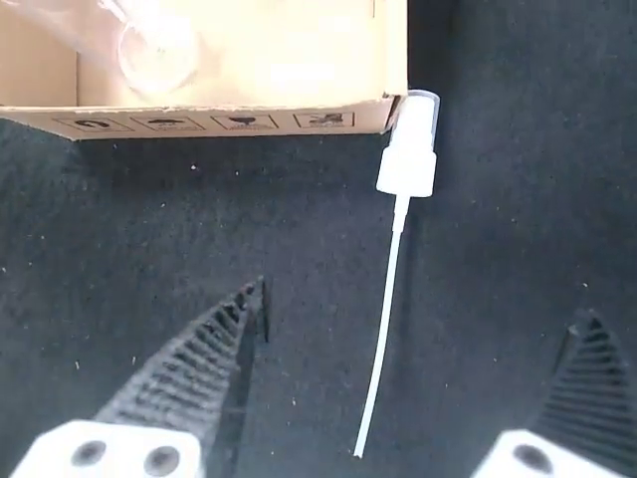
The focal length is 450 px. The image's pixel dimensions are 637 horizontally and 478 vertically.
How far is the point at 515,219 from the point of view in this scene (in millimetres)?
194

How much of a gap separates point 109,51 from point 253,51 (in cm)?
6.8

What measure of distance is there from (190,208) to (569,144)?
0.553ft

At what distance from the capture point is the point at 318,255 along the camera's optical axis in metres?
0.203

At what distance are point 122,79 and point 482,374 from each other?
21.0cm

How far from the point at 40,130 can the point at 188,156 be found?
0.075 metres

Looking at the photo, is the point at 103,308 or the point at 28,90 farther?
the point at 103,308

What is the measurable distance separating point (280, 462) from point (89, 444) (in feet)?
0.488

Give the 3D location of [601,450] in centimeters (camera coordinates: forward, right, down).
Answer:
(7.6, 4.9, 3.7)

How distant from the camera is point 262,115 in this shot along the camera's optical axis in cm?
17.1

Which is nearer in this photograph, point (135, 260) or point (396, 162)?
point (396, 162)

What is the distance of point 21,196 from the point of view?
22.0cm

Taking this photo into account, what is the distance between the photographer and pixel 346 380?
0.202 m

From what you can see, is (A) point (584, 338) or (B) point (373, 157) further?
(B) point (373, 157)

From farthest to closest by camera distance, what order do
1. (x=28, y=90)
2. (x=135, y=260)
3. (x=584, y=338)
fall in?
(x=135, y=260), (x=28, y=90), (x=584, y=338)

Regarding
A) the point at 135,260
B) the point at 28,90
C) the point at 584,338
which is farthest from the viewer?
the point at 135,260

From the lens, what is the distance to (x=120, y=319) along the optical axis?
21.4 centimetres

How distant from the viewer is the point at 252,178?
20.7cm

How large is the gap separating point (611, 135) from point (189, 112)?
0.172m

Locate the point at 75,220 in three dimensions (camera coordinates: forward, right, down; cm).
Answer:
(21.7, -11.4, -0.6)

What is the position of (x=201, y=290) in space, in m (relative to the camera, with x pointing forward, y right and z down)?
(0.210, -0.052, 0.026)

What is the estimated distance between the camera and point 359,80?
200mm

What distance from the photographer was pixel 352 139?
0.202 meters
